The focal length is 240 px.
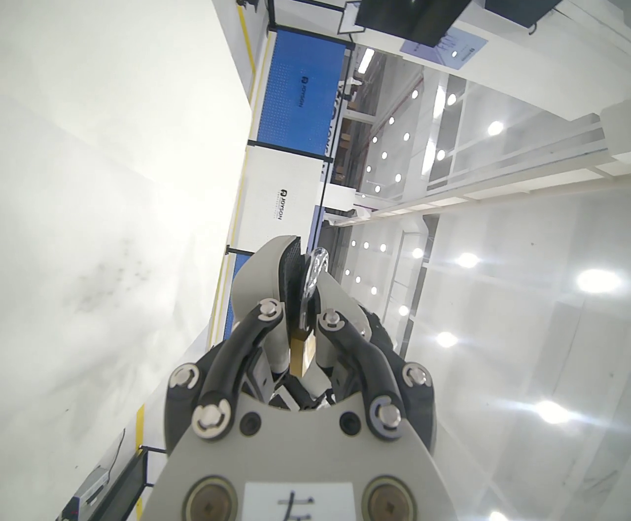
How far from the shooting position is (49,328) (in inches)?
6.67

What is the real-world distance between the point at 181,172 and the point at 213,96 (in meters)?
0.147

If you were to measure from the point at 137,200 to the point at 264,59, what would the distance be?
11.403ft

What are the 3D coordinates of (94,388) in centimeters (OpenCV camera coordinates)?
(-23.3, 14.1, 24.2)

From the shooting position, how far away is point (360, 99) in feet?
23.117

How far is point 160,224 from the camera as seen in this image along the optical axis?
30.0cm

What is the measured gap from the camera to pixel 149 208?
0.881ft

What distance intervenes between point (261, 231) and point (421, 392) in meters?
3.112

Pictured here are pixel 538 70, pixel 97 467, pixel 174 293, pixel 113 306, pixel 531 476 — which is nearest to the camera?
pixel 113 306

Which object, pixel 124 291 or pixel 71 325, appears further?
pixel 124 291

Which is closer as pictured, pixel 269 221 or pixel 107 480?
pixel 107 480

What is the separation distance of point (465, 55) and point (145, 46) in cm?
330.0

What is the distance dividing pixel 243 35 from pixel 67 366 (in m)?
2.963

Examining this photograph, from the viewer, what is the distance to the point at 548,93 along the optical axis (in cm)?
221.6

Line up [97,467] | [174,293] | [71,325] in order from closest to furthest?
[71,325] → [174,293] → [97,467]

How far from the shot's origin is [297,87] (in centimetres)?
280.6

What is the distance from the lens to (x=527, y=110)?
3099 mm

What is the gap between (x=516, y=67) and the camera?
82.46 inches

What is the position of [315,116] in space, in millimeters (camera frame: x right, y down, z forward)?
(111, -1778, 2869)

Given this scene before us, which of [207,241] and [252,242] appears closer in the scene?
[207,241]

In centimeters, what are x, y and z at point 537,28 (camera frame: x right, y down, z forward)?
(199.3, -200.0, 169.7)

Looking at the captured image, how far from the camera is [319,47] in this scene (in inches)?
107.12
